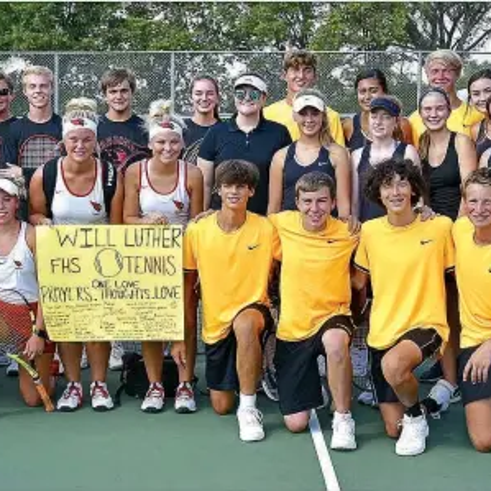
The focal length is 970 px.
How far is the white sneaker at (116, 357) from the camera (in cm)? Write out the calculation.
Opposite edges: (118, 342), (115, 370)
True span across the line of sight ≈ 20.3 cm
Span in the image = √((118 − 115)² + (370 − 342)²) = 28 px
Distance from the camera = focal length × true span / span in the image = 970 × 20.3 / 28 = 703.2 cm
